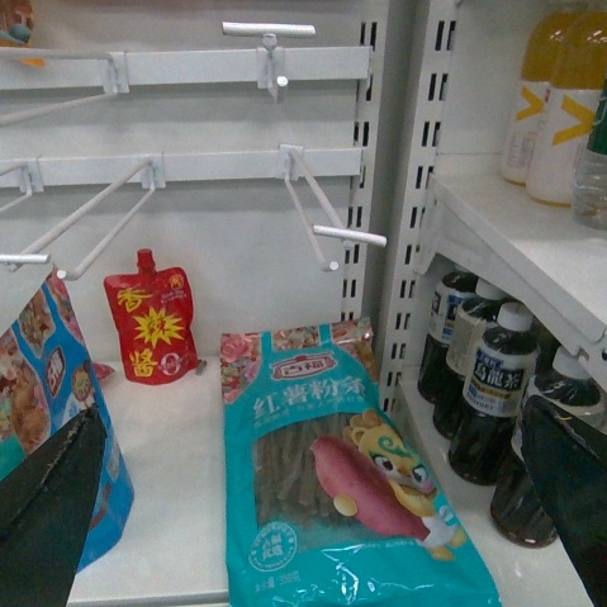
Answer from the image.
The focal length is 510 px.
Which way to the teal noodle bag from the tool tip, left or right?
Right, I think.
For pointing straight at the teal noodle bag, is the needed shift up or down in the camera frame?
I'd say down.
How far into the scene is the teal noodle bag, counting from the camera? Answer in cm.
Around 44.5 centimetres.
